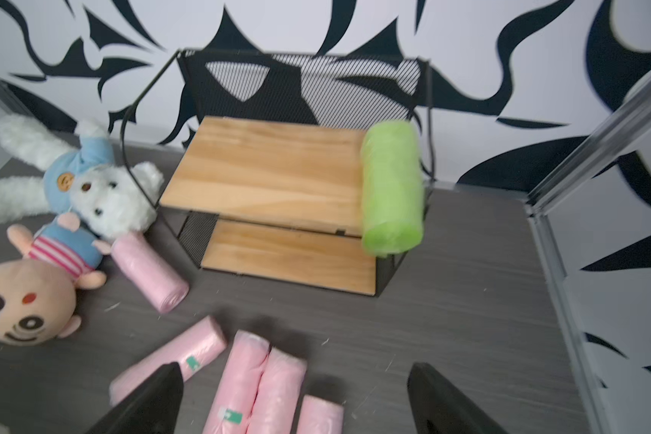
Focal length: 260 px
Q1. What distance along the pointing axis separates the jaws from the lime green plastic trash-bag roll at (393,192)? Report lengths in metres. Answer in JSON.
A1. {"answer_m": 0.152}

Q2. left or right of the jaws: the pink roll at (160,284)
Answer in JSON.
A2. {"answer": "left"}

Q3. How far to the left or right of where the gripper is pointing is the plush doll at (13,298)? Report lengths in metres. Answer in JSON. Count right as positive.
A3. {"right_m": -0.369}

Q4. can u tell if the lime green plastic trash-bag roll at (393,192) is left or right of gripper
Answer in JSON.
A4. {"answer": "right"}

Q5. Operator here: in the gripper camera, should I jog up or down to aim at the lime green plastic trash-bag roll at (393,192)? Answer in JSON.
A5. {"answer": "up"}

